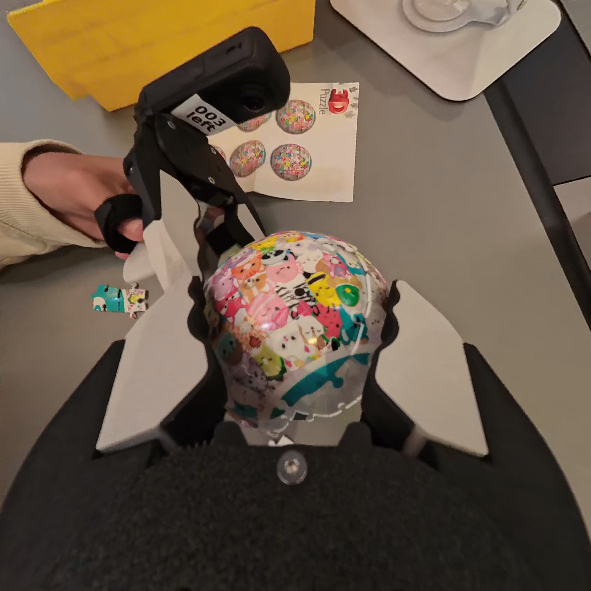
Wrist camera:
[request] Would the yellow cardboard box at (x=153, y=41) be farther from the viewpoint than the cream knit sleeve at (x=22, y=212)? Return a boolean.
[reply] true
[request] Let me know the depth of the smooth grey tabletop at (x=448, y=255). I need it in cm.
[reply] around 24.7 cm
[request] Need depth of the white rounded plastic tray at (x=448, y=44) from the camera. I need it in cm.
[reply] around 28.0 cm
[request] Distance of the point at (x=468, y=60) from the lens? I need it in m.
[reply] around 0.275 m
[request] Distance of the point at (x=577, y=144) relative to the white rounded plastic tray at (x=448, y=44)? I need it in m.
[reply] around 0.176 m
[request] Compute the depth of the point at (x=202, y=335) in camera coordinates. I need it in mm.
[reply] around 102 mm
